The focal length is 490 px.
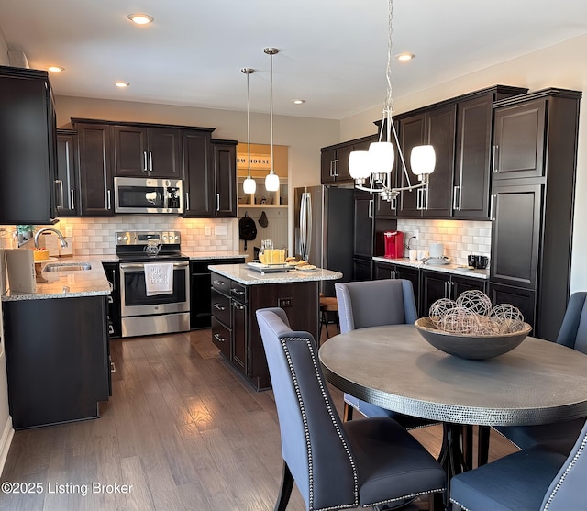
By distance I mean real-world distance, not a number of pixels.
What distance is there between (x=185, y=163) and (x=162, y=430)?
3509 mm

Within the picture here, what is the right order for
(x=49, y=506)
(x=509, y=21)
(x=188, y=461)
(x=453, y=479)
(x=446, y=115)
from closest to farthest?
(x=453, y=479), (x=49, y=506), (x=188, y=461), (x=509, y=21), (x=446, y=115)

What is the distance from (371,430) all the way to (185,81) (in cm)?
415

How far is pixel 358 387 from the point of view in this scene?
1758 millimetres

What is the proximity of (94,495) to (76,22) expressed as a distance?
3.06 m

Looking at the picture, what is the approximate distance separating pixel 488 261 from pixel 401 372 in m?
3.02

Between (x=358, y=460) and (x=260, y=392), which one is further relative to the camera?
(x=260, y=392)

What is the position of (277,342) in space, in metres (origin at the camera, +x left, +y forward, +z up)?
(0.06, 1.68, -0.30)

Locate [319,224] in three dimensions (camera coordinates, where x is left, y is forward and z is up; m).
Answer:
(-0.33, 6.09, 0.39)

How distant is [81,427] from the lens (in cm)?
313

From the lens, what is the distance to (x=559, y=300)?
374cm

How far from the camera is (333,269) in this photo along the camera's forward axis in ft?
19.8

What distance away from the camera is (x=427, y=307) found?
467 centimetres

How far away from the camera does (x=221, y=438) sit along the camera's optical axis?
2.98 meters

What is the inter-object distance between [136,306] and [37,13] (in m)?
3.05

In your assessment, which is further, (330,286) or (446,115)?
(330,286)

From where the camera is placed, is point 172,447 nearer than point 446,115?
Yes

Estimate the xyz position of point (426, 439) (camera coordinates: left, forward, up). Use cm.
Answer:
(-80, 294, -111)

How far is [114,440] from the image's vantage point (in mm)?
2943

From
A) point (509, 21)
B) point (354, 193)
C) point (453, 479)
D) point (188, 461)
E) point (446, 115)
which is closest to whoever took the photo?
point (453, 479)

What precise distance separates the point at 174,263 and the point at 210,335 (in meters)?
0.90

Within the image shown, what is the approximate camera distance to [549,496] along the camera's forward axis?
146 centimetres

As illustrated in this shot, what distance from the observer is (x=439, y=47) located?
3.95 meters
